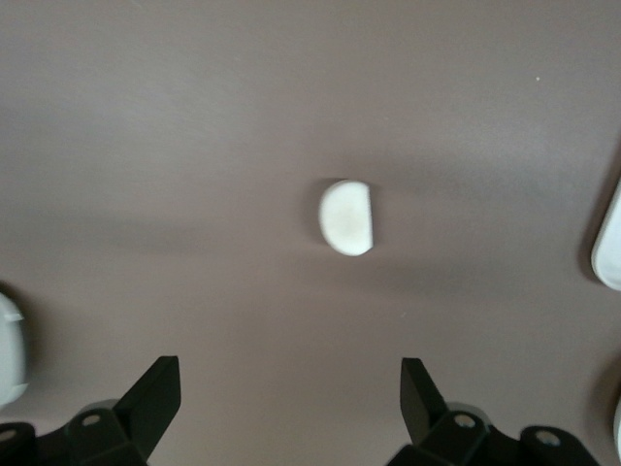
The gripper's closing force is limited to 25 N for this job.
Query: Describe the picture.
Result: Two black gripper fingers reach in from the bottom over a plain grey-brown surface with a small white rounded piece in the middle and other white objects partly visible at the left and right edges.
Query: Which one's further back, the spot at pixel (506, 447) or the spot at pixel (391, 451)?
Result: The spot at pixel (391, 451)
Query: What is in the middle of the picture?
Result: It is a small white object with a rounded left side and a straight right edge.
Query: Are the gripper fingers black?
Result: Yes, the gripper fingers are black.
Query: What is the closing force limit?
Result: The closing force limit is 25 N.
